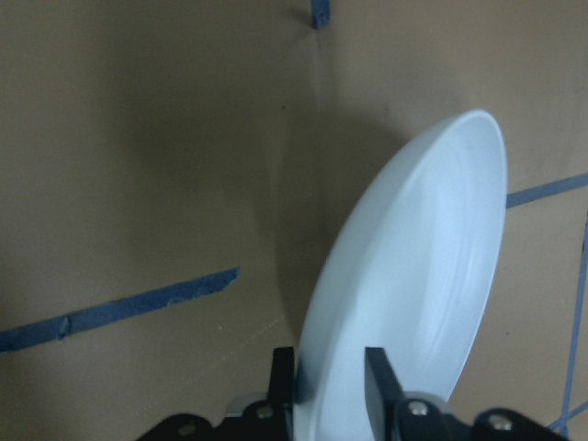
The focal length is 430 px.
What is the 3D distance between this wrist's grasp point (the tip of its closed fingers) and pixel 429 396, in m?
0.047

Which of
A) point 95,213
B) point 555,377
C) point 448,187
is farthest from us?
point 555,377

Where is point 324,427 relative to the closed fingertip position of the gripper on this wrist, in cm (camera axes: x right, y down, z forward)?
(0.1, 4.1, 4.3)

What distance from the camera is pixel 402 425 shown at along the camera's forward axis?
4.16 inches

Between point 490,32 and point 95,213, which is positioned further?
point 490,32

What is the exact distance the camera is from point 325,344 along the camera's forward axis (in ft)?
0.462

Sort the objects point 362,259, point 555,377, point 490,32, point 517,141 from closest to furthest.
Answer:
point 362,259 < point 490,32 < point 517,141 < point 555,377

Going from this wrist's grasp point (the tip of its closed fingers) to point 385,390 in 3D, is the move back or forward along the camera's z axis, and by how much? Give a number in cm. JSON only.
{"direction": "back", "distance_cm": 3.5}

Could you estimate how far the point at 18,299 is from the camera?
0.174 m

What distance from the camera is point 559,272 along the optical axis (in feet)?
1.138

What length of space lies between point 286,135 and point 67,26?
10.0 cm

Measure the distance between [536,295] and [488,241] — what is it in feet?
0.388

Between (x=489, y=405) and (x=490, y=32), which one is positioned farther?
(x=489, y=405)

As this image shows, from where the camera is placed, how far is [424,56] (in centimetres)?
23.5

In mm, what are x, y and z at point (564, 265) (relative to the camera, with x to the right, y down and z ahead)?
(219, 35, 348)

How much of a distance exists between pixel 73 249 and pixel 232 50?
10.9cm

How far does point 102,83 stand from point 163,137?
31 mm

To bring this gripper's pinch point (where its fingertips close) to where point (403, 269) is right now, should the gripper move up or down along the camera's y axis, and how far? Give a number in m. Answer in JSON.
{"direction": "up", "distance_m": 0.033}

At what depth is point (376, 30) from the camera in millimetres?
218

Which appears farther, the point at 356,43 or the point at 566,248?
the point at 566,248

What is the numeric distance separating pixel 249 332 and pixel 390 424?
11.9cm

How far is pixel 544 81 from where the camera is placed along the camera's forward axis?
11.22 inches

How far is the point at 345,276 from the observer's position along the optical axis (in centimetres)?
14.7

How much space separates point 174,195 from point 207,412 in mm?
119

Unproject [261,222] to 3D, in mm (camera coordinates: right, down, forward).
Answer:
(-18, 0, 214)

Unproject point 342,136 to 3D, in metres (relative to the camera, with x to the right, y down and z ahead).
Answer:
(0.024, -0.045, 0.223)

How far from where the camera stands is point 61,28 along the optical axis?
0.159 metres
